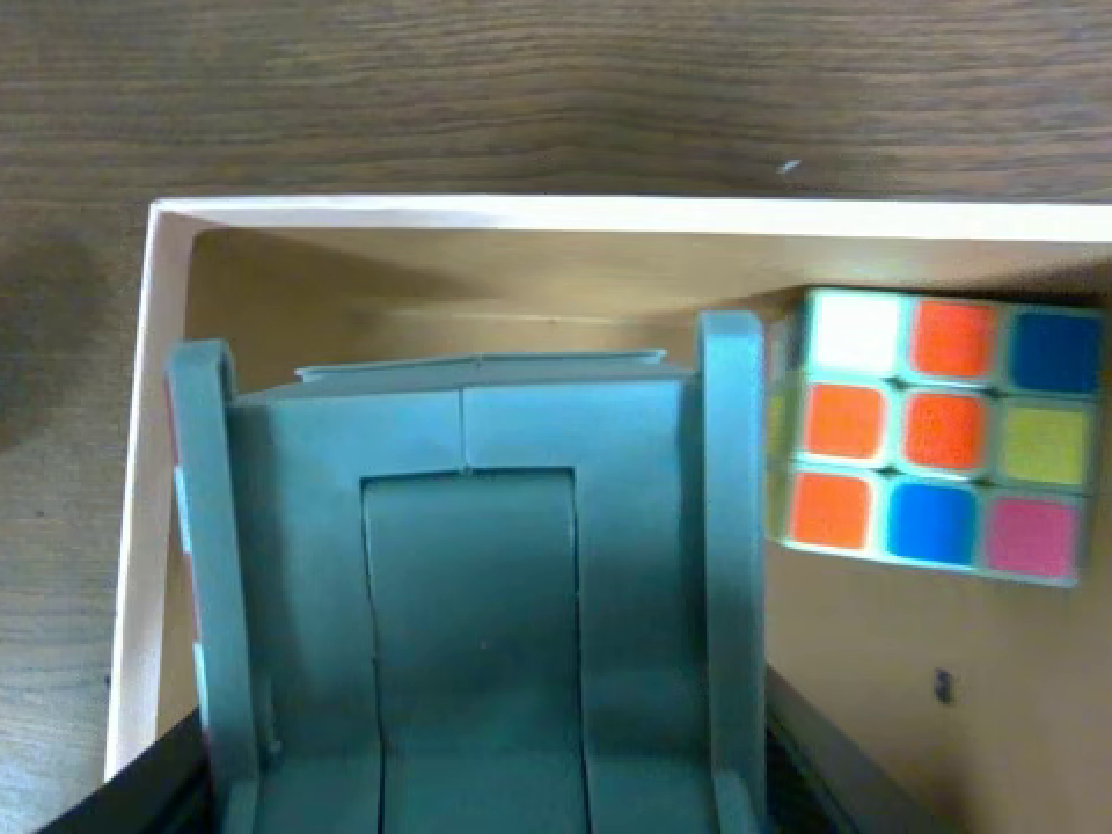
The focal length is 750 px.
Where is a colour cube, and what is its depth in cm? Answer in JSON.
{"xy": [934, 390], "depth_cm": 15.5}
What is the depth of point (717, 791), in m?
0.068
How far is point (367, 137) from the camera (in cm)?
24.5
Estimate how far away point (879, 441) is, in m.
0.157
